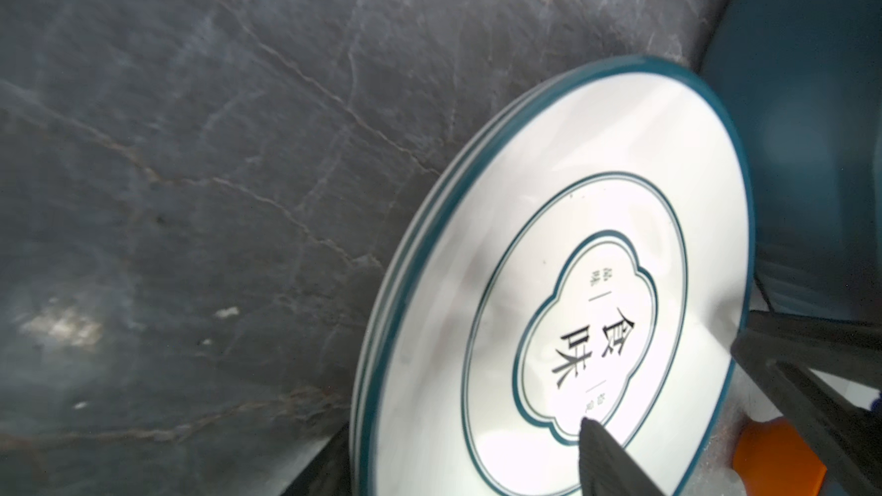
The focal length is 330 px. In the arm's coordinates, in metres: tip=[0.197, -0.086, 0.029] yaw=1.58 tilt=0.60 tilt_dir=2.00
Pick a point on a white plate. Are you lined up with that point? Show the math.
White plate: at (564, 289)
Spot straight below the gripper: (458, 419)
Gap right in the picture ≈ 0.045 m
Gap up in the picture ≈ 0.029 m
Picture right, in the arm's axes = (cos(yaw), sin(yaw)) = (cos(1.58), sin(1.58)) = (-0.009, 1.000)
Picture up, in the arm's axes = (-sin(yaw), cos(yaw)) = (-1.000, -0.009)
Move = gap right * picture right + gap up * picture up = 0.045 * (-0.009, 1.000) + 0.029 * (-1.000, -0.009) = (-0.029, 0.045) m
New position = tip + move = (0.197, -0.086) + (-0.029, 0.045) = (0.168, -0.041) m
Length of the move = sqrt((-0.029)^2 + 0.045^2) = 0.054 m
Lined up (within 0.02 m)? 0.054 >= 0.02, so no
